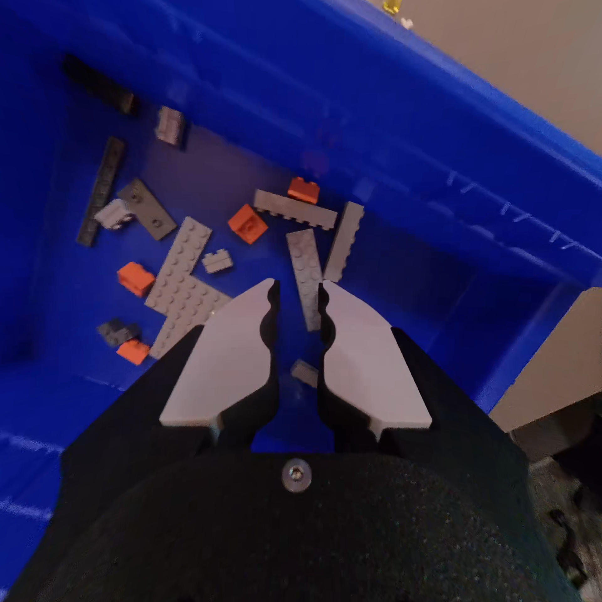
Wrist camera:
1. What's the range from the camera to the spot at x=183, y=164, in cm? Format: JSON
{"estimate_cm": 14.5}
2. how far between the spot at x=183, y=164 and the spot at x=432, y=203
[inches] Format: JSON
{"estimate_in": 5.3}
